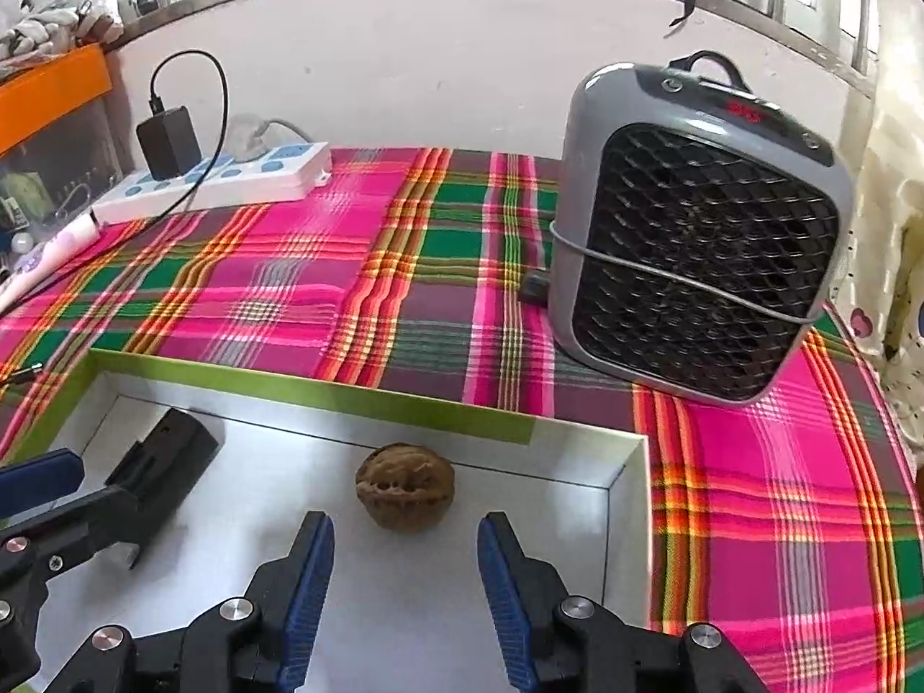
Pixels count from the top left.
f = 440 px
In this shot, the vertical image direction of the walnut with respect to the grey heater is down.
Horizontal move in the image needed to bring the grey heater to the walnut: left.
